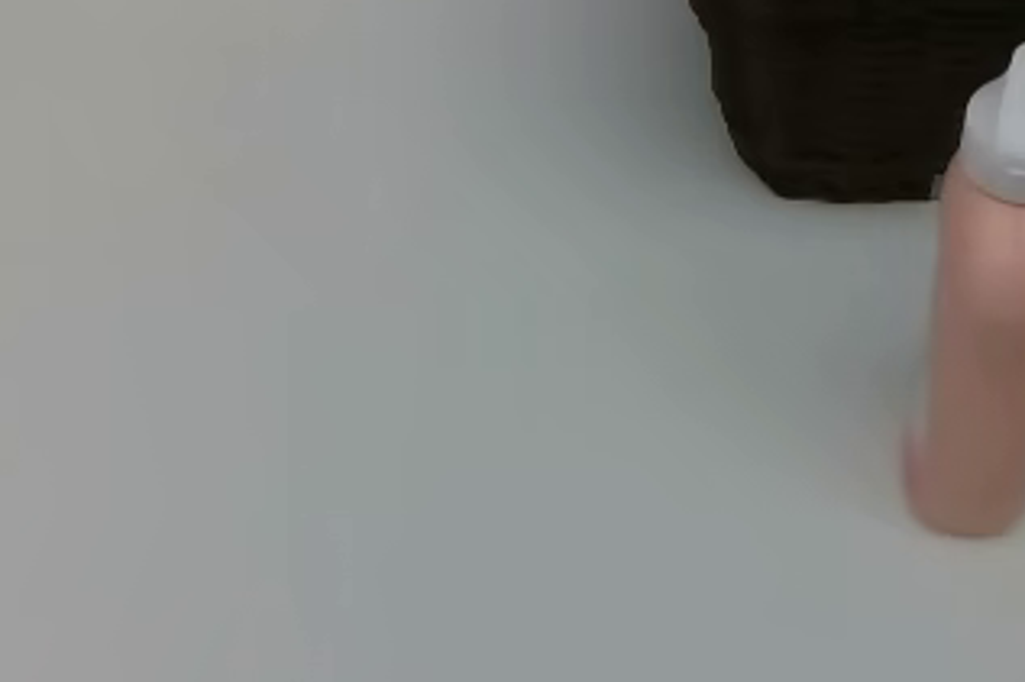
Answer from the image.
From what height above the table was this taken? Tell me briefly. It's 36.3cm up.
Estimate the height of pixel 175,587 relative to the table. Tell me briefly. Its height is 0.0cm.
